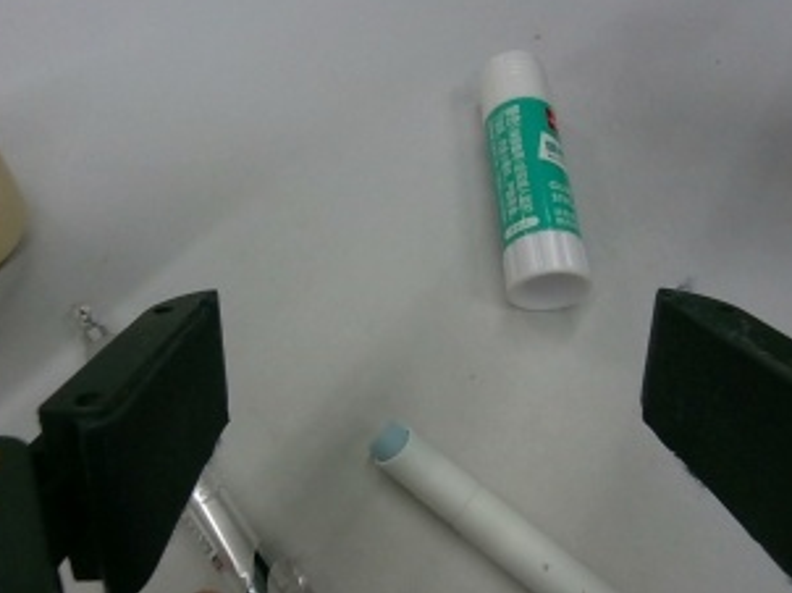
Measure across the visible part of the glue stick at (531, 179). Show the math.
Actual size ≈ 2.2 cm
Endpoints: (497, 184), (565, 175)
Size in pixels = √((565 - 497)² + (184 - 175)²) = 69 px
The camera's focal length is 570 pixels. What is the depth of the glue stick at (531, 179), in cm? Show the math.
Depth = focal length · actual size / size in pixels = 570 · 2.2 / 69 = 18.2 cm
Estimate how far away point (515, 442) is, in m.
0.16
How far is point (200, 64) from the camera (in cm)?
22.7
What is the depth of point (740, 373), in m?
0.08
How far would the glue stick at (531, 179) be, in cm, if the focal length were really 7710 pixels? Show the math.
Depth = focal length · actual size / size in pixels = 7710 · 2.2 / 69 = 245.8 cm
